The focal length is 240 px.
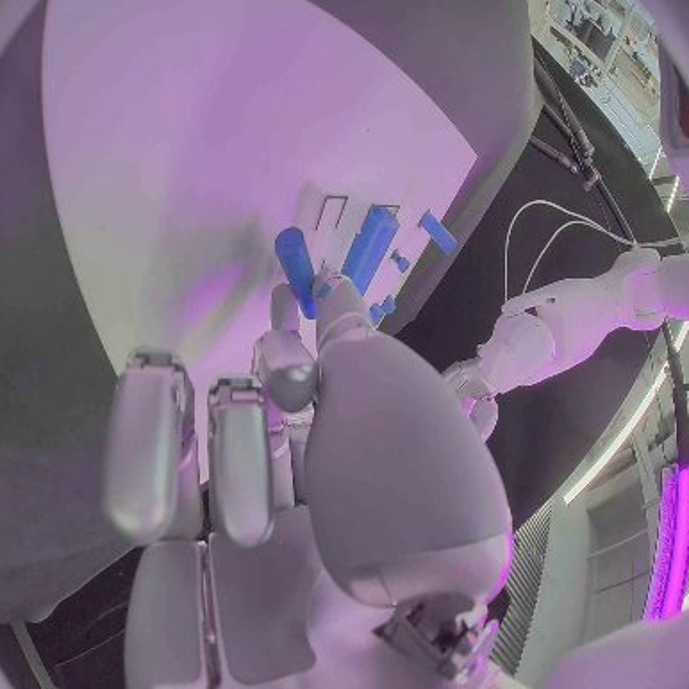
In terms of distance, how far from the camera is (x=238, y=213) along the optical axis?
0.097 metres

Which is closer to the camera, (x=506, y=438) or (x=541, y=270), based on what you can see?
(x=541, y=270)

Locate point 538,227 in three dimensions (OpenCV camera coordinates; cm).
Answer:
(54.8, -26.9, 52.6)

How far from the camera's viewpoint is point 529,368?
0.287 meters

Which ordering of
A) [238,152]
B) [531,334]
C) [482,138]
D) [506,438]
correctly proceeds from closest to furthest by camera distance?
[238,152] → [482,138] → [531,334] → [506,438]

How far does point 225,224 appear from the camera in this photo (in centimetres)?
9.5

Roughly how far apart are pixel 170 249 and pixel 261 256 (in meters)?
0.053

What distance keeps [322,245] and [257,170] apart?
0.058 meters

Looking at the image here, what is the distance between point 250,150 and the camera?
0.267 ft

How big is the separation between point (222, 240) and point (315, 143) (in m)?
0.058

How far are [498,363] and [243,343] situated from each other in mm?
353

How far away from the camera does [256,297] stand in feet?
0.473

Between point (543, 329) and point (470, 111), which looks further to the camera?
point (543, 329)

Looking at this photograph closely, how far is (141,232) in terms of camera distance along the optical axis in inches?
2.59

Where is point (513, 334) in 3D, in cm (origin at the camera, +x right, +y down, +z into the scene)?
(24.8, -1.4, 30.5)

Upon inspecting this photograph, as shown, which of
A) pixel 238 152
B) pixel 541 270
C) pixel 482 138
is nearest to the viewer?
pixel 238 152

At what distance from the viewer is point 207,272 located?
0.103 metres

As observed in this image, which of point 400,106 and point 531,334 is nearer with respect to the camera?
point 400,106

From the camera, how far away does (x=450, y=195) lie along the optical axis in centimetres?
28.2

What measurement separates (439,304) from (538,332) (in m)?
0.531

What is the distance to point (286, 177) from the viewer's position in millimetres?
104

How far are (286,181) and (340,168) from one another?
0.119ft

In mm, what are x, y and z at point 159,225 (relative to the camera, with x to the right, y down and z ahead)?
(-69, -37, 70)
